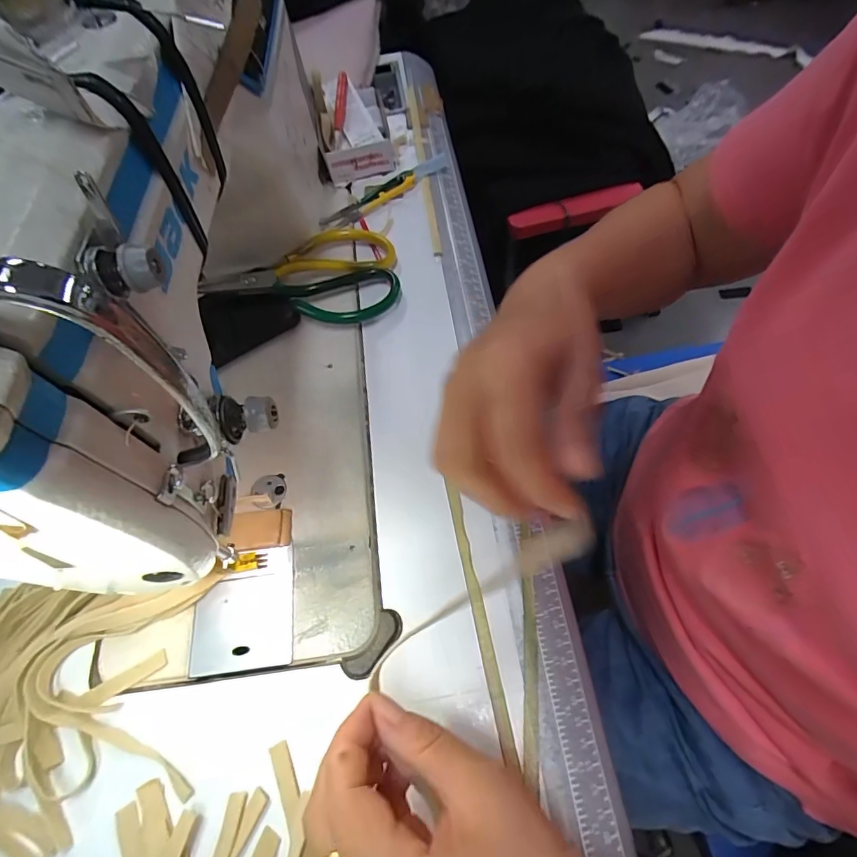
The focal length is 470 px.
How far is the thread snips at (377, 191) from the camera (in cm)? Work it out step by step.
Endpoints: (322, 227), (447, 156)
Real size ≈ 14.2 cm
Size in the image = √((447 − 322)² + (227 − 156)²) = 144 px
Distance from the camera = focal length × real size ÷ size in the image = 470 × 14.2 ÷ 144 = 46.3 cm
